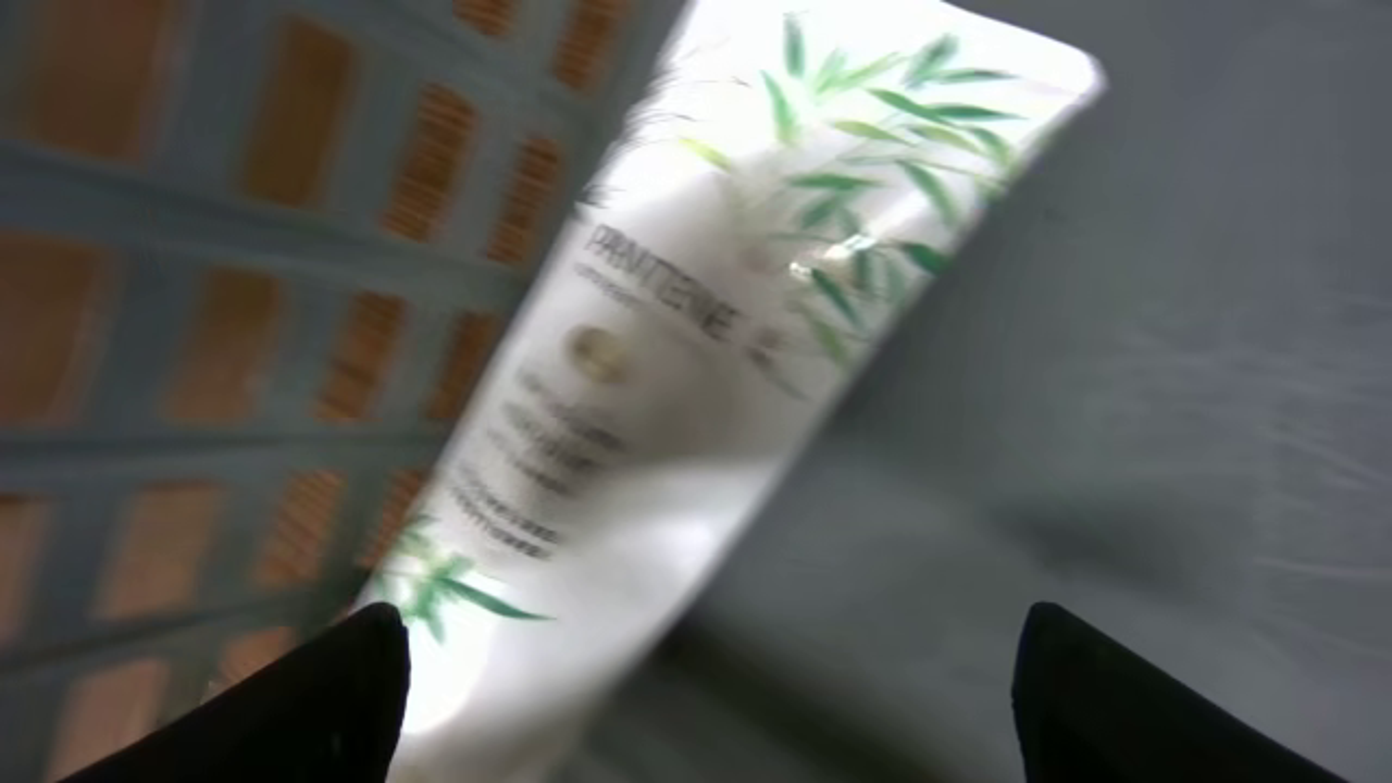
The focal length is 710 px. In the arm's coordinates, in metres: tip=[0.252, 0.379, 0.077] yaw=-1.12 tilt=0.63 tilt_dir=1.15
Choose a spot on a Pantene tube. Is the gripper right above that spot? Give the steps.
Pantene tube: at (842, 120)
Where the gripper would land: (804, 564)
Gap right in the picture ≈ 0.012 m
Gap up in the picture ≈ 0.080 m
Picture right, in the arm's axes = (cos(yaw), sin(yaw)) = (cos(-1.12), sin(-1.12)) = (0.436, -0.900)
Picture up, in the arm's axes = (-sin(yaw), cos(yaw)) = (0.900, 0.436)
Move = gap right × picture right + gap up × picture up = 0.012 × (0.436, -0.900) + 0.080 × (0.900, 0.436) = (0.077, 0.024) m
Goal = tip + move = (0.252, 0.379) + (0.077, 0.024) = (0.329, 0.403) m
Length of the move = √(0.077² + 0.024²) = 0.081 m
Lined up (within 0.02 m)? 0.081 ≥ 0.02, so no
